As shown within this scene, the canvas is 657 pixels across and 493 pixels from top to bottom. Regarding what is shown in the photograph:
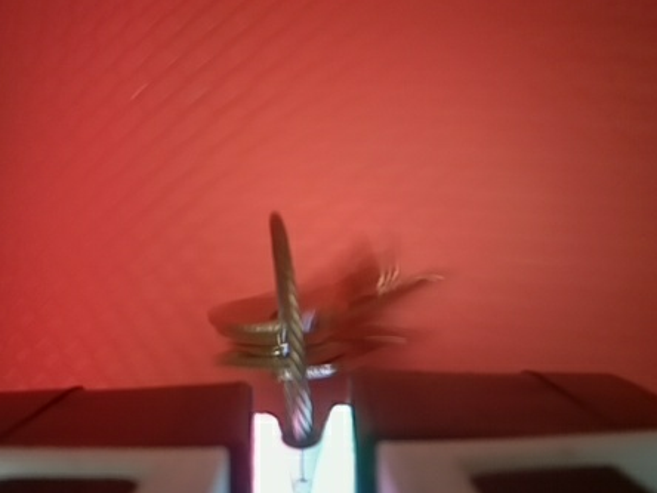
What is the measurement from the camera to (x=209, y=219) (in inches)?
5.57

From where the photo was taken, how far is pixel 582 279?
0.437 ft

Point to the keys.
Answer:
(338,316)

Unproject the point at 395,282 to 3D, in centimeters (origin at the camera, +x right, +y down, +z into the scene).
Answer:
(1.8, 1.0, 13.6)

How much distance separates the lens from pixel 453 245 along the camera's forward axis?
0.446ft

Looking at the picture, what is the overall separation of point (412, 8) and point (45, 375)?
156 millimetres

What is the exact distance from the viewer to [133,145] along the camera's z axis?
145 millimetres

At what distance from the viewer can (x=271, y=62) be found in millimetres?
144

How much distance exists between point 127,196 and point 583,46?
0.455 ft

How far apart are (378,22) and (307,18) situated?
2.1 centimetres

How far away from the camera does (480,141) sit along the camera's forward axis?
13.8cm

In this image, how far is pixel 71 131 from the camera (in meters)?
0.15

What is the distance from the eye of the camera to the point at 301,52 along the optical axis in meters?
0.14

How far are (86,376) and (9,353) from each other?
2.9 centimetres

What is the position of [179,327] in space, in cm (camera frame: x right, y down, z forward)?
(-4.3, 2.4, 13.9)
